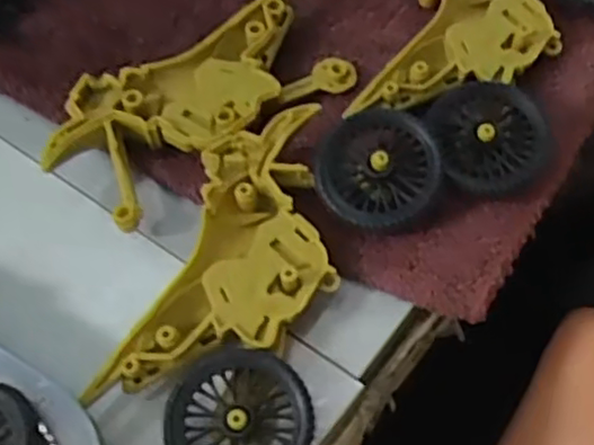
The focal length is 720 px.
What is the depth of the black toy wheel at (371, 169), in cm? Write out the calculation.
Endpoints: (314, 171), (443, 172)
Real size ≈ 3.9 cm
Size in the image = √((443 - 314)² + (172 - 171)²) = 129 px
Depth = focal length × real size / size in the image = 720 × 3.9 / 129 = 21.8 cm
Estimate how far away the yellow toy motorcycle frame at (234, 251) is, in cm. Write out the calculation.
Endpoints: (319, 105), (84, 405)
Real size ≈ 10.9 cm
Size in the image = √((319 - 84)² + (405 - 105)²) = 381 px
Depth = focal length × real size / size in the image = 720 × 10.9 / 381 = 20.6 cm
